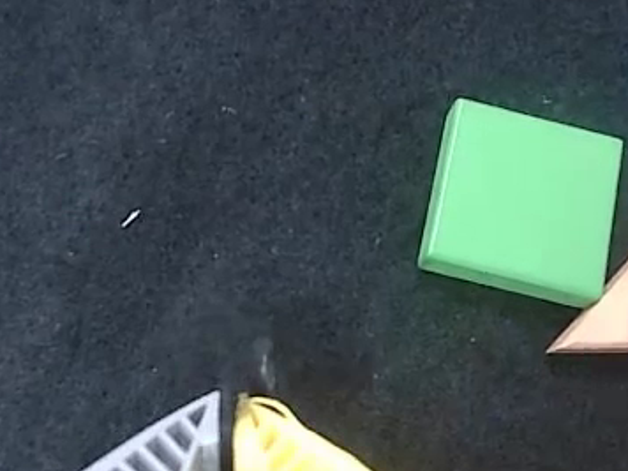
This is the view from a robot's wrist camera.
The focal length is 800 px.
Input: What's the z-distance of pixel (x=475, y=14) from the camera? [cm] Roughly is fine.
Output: 18 centimetres
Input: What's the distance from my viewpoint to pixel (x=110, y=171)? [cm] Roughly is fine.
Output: 16 centimetres
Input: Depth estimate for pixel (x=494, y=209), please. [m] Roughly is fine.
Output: 0.16 metres
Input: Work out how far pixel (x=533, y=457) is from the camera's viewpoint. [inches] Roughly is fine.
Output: 6 inches
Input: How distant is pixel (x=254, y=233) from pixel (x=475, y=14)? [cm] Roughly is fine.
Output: 7 centimetres
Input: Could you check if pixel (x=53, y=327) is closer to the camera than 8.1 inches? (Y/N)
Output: Y
